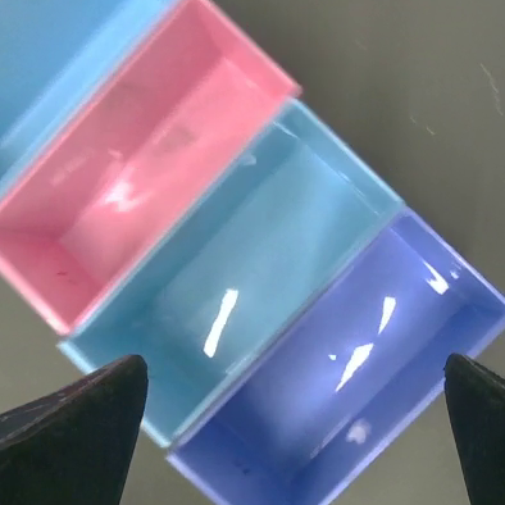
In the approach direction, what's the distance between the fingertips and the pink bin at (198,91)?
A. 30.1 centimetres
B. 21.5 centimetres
B
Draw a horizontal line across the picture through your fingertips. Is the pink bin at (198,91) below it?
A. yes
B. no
B
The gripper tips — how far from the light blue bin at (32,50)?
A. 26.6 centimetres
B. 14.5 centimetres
A
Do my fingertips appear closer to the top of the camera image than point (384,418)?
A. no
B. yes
B
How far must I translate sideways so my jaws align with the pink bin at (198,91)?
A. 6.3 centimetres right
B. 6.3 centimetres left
B
